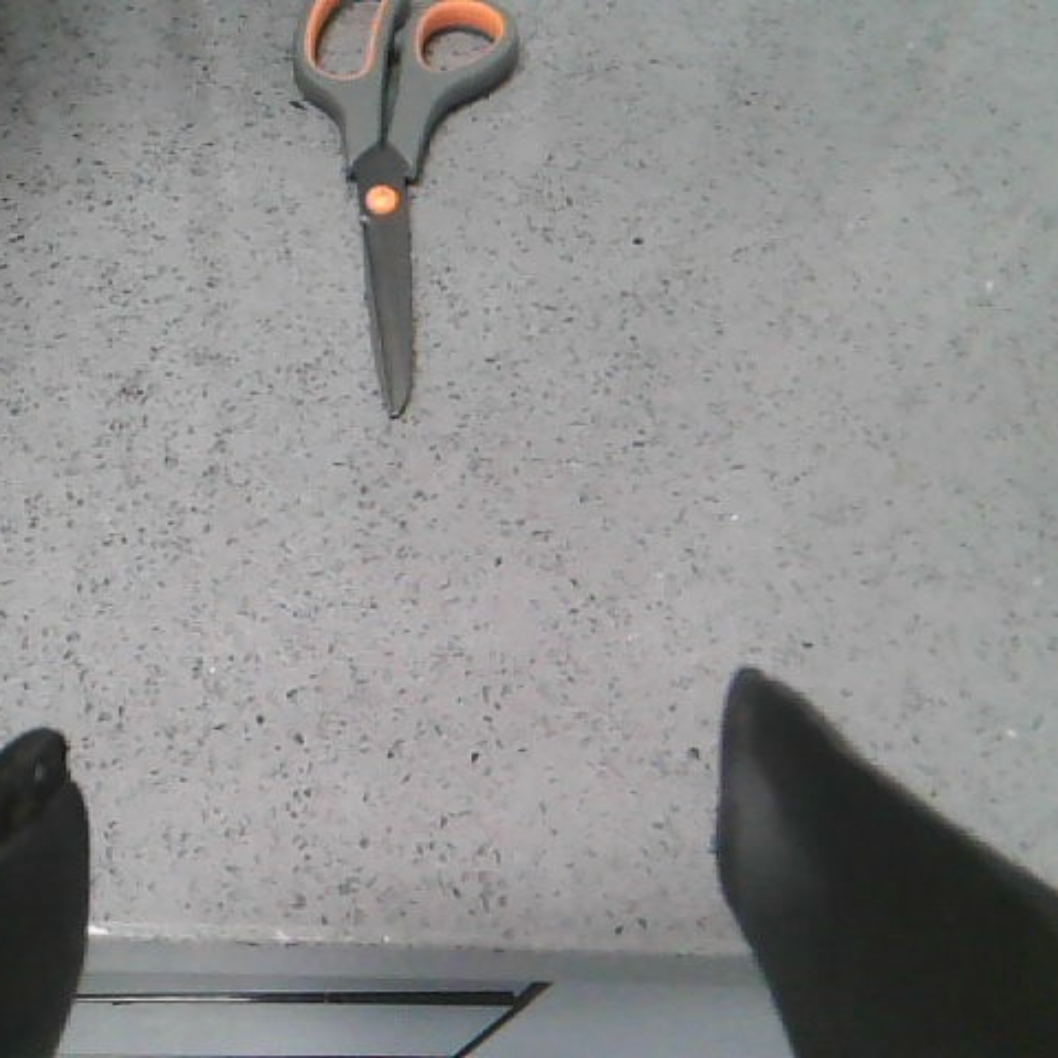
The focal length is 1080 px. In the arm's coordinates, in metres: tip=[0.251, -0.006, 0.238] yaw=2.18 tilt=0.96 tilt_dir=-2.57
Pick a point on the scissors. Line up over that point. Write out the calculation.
Scissors: pixel (386, 109)
Spot straight below the gripper: (384, 1017)
Error right in the image ≈ 0.003 m
Error up in the image ≈ 0.280 m
Image right, in the arm's axes = (cos(yaw), sin(yaw)) = (cos(2.18), sin(2.18)) = (-0.572, 0.820)
Image up, in the arm's axes = (-sin(yaw), cos(yaw)) = (-0.820, -0.572)
Move = error right × image right + error up × image up = 0.003 × (-0.572, 0.820) + 0.280 × (-0.820, -0.572) = (-0.231, -0.158) m
Target = tip + move = (0.251, -0.006) + (-0.231, -0.158) = (0.020, -0.164) m
Length of the move = √((-0.231)² + (-0.158)²) = 0.280 m
Lined up before moving (within 0.02 m)? 0.280 ≥ 0.02, so no
